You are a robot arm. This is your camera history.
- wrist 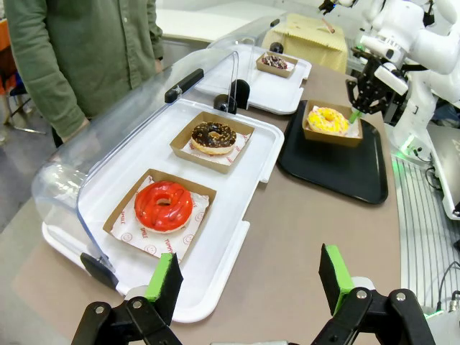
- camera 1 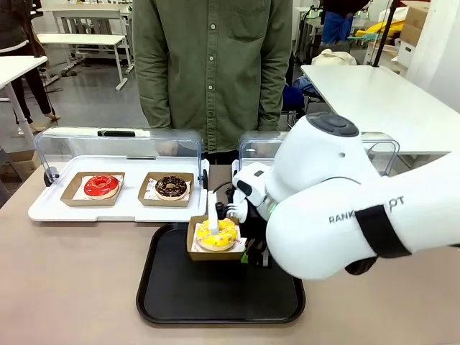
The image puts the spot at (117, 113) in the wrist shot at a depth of 286 mm.
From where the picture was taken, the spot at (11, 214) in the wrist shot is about 1219 mm away.
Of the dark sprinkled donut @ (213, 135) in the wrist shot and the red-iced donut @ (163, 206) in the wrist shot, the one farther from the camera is the dark sprinkled donut.
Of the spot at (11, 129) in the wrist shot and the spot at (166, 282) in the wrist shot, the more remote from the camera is the spot at (11, 129) in the wrist shot.
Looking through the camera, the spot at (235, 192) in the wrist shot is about 464 mm away.
